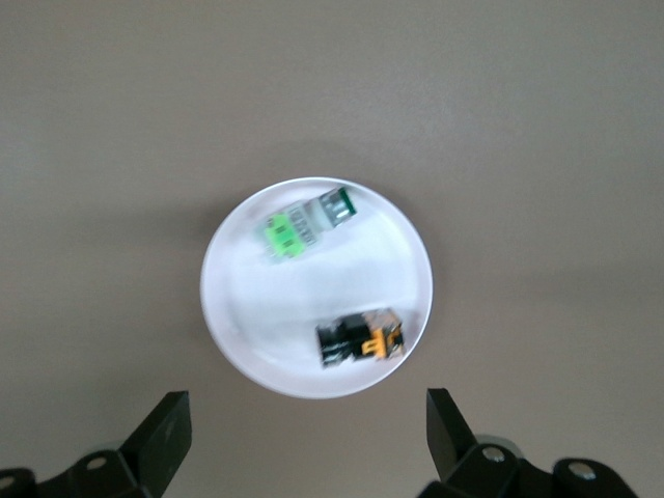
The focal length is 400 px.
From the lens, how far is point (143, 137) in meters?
0.319

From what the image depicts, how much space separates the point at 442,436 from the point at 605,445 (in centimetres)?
35.1

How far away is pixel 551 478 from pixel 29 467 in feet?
1.552

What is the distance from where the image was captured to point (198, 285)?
344 mm

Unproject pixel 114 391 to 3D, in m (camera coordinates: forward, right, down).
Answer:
(0.366, -0.202, 0.130)

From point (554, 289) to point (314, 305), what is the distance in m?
0.205

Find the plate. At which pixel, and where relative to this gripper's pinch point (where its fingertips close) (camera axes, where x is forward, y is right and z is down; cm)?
[250, 312], offset (18.2, -6.1, -0.6)

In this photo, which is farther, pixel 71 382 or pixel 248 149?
pixel 71 382

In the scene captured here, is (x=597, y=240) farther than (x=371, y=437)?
No

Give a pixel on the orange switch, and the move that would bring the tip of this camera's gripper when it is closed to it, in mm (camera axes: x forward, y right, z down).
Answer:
(360,338), offset (147, 31, 8)

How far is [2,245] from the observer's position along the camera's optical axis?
1.111ft

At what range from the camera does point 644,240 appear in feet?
1.082

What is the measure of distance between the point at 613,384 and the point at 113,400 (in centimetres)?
45.5

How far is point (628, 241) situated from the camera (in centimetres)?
33.0

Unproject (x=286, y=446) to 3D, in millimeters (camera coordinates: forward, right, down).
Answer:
(375, -45, 184)

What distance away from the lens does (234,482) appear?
1.259 ft

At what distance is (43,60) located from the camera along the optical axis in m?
0.308

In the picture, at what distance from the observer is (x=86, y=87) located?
1.021 feet

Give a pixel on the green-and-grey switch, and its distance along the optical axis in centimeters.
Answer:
(302, 222), 30.0 centimeters

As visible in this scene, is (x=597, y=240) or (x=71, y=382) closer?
(x=597, y=240)
